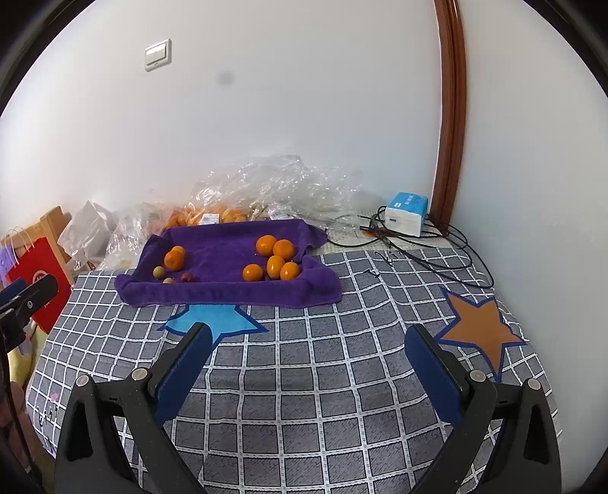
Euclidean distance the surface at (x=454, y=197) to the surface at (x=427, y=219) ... 0.107 metres
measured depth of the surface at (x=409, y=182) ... 0.608 metres
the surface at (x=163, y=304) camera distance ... 0.336 metres
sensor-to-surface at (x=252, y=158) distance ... 0.562 metres
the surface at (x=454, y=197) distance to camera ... 0.565 metres
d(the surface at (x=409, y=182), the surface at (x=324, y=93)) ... 0.341 metres
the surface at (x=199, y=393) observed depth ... 0.221 metres
